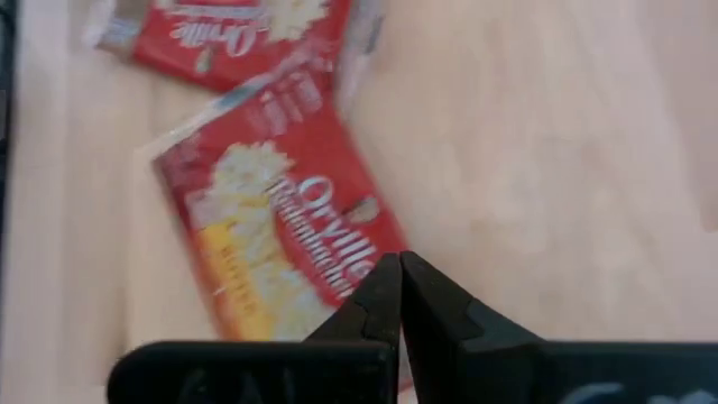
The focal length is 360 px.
Is the distance from the camera to the spot at column 670, row 295 smaller than the distance from the camera to the spot at column 260, row 70?
Answer: yes
Determine whether the spot at column 146, row 210 or the spot at column 553, row 175 is closer to the camera.
Answer: the spot at column 553, row 175
Check whether the distance from the camera to the spot at column 281, row 202 is below 40cm.
Answer: yes
